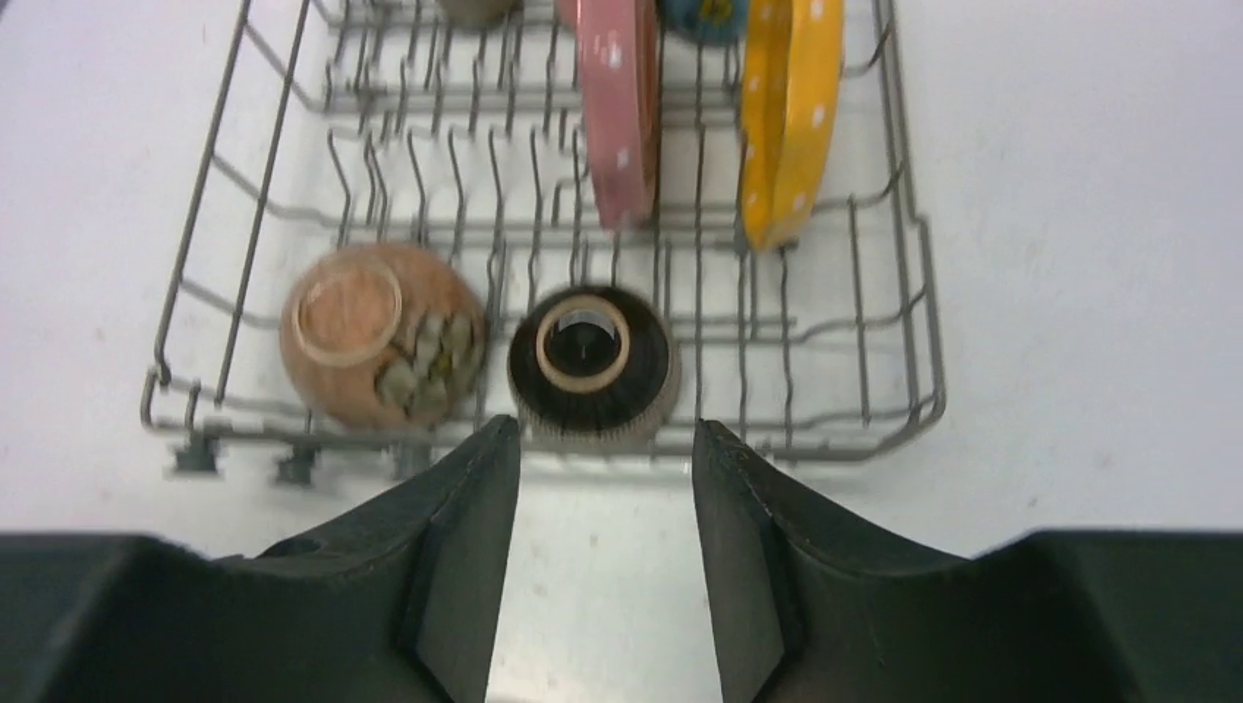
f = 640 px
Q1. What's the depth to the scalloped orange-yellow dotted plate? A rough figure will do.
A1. 0.28 meters.

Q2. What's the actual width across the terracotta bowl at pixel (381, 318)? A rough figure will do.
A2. 0.12 meters.

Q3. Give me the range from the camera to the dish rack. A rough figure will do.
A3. 0.49 meters.

